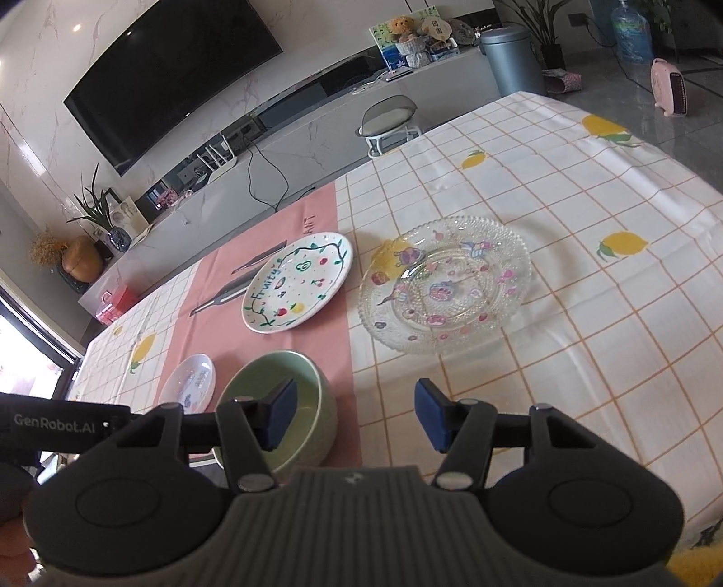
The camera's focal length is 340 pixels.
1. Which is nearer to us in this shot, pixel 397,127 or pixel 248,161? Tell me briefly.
Between pixel 248,161 and pixel 397,127, the nearer to the camera turns out to be pixel 397,127.
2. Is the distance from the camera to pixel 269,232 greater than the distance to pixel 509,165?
yes
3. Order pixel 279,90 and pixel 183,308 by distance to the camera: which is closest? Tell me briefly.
Between pixel 279,90 and pixel 183,308, the one that comes first in depth is pixel 183,308.
